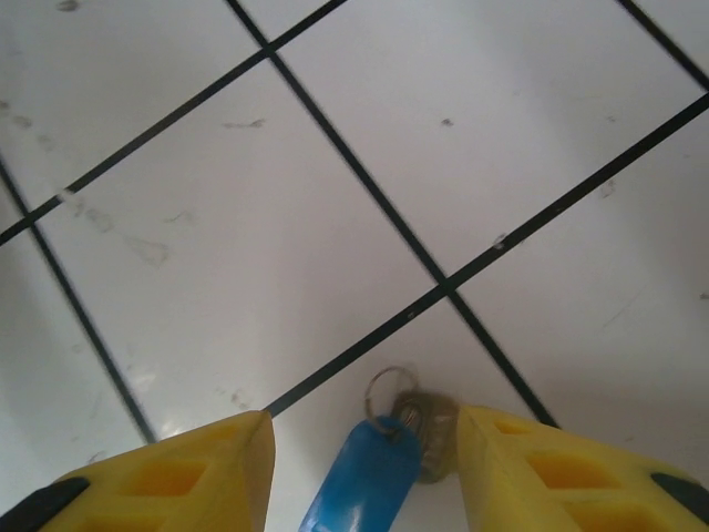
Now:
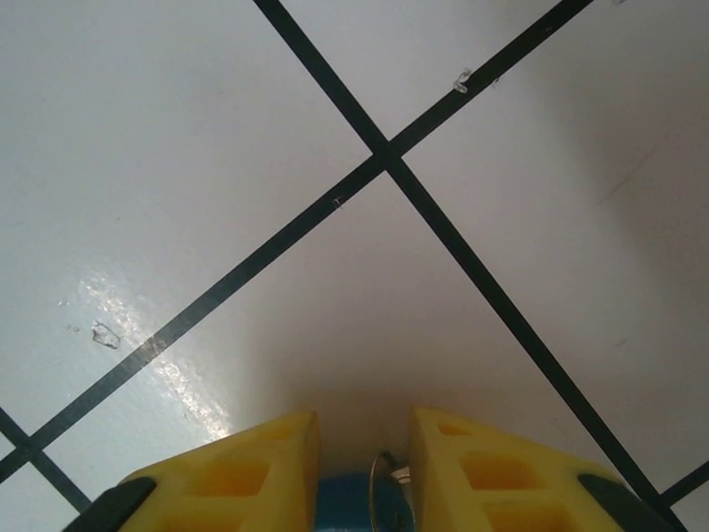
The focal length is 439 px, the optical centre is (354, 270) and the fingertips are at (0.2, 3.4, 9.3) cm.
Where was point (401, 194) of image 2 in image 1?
[456, 313]
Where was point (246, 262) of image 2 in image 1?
[337, 359]
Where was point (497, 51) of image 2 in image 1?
[524, 223]
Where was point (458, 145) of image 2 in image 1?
[495, 283]
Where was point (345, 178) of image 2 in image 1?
[418, 300]
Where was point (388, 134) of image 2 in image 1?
[447, 273]
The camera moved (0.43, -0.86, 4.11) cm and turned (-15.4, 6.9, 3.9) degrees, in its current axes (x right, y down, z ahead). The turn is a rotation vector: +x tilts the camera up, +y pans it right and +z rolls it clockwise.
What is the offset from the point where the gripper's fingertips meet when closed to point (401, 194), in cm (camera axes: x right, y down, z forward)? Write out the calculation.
Match in image 1: (456, 313)
Lens distortion: small
Corrected for the turn = (456, 313) rotated by (15.4, -6.9, -3.9) degrees = (401, 189)
Shift in y = 189 − 194 = -5 px, too small to triangulate
Depth ≈ 9.0 cm
Right of the camera = (x − centre x) × depth / focal length = (401 − 354) × 9.0 / 439 = 1.0 cm
Down from the camera = (y − centre y) × depth / focal length = (194 − 270) × 9.0 / 439 = -1.6 cm
From the fingertips = (right, down, depth) − fingertips = (1.0, -1.6, 9.0) − (0.2, 3.4, 9.3) = (0.8, -5.0, -0.3) cm
Would closing now pinch that exact spot? no
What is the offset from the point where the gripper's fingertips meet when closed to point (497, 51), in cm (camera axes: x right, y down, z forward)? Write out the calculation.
Match in image 1: (524, 223)
Lens distortion: small
Corrected for the turn = (524, 223) rotated by (15.4, -6.9, -3.9) degrees = (467, 91)
Shift in y = 91 − 51 = 40 px
Pixels from centre = 91 − 270 = -179 px
Depth = (focal length × move down − pixels from centre × move ahead) / shift = (439 × (-0.86) − (-179) × 4.11) / 40 = (-377.54 − (-735.69)) / 40 = 358.15 / 40 = 9.0 cm
Right of the camera = (x − centre x) × depth / focal length = (497 − 354) × 9.0 / 439 = 2.9 cm
Down from the camera = (y − centre y) × depth / focal length = (51 − 270) × 9.0 / 439 = -4.5 cm
From the fingertips = (right, down, depth) − fingertips = (2.9, -4.5, 9.0) − (0.2, 3.4, 9.3) = (2.7, -7.9, -0.3) cm
Would closing now pinch that exact spot? no
